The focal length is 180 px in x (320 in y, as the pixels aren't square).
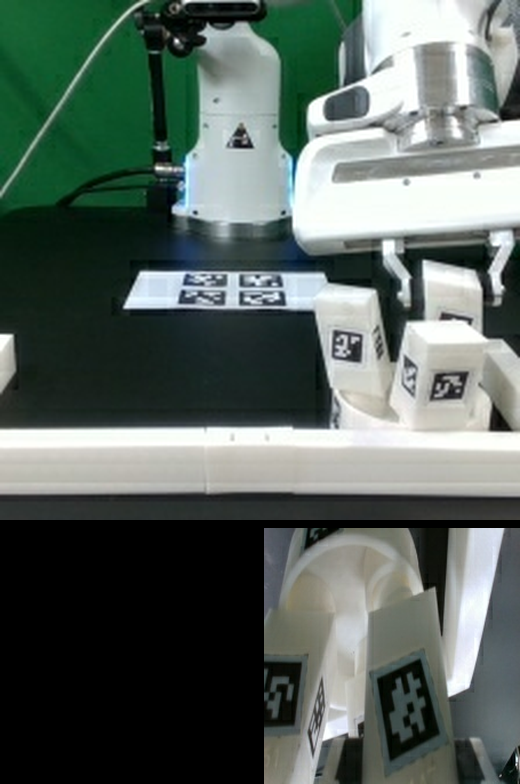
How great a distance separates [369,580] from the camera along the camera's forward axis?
99mm

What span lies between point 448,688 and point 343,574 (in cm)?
11.3

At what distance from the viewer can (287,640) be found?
9.9 cm

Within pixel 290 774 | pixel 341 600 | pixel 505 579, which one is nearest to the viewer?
pixel 290 774

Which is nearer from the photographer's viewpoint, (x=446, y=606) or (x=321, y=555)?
(x=321, y=555)

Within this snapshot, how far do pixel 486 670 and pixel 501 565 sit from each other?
3.78 inches

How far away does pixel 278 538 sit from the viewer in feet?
0.381

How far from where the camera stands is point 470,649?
0.150 m

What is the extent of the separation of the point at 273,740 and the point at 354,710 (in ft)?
0.221

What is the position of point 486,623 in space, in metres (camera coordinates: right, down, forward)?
(0.095, -0.018, 0.187)

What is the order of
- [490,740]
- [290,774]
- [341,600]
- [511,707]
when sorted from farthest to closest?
[490,740]
[511,707]
[341,600]
[290,774]

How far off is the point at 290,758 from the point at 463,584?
10.9 cm

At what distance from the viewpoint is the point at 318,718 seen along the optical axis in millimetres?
106

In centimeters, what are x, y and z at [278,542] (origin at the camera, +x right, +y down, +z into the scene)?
(-7.5, -4.1, 11.7)

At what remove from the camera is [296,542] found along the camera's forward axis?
0.351ft

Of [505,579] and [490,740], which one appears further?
[490,740]

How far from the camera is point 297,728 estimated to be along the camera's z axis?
0.274 ft

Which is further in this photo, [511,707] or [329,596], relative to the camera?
[511,707]

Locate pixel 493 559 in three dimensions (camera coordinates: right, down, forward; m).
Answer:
(0.060, -0.032, 0.109)

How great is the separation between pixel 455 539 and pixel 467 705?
0.604 feet

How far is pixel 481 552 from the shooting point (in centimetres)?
10.6

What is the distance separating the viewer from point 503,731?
1.114 ft

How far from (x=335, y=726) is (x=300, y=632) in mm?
90
